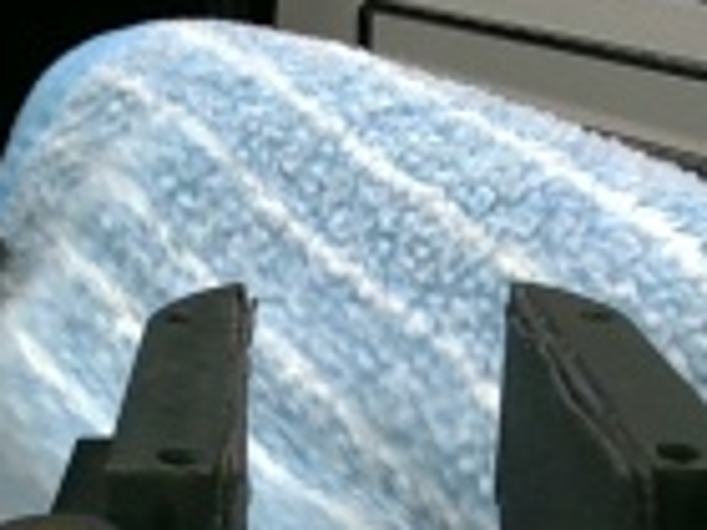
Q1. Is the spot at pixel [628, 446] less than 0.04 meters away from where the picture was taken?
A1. No

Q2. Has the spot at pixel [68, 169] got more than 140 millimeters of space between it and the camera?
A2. Yes

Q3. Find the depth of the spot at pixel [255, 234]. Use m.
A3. ~0.168 meters

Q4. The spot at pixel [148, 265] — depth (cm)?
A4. ~17.7 centimeters

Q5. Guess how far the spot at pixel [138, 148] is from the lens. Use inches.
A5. ~7.2 inches

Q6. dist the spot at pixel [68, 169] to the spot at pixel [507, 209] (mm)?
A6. ~81 millimeters

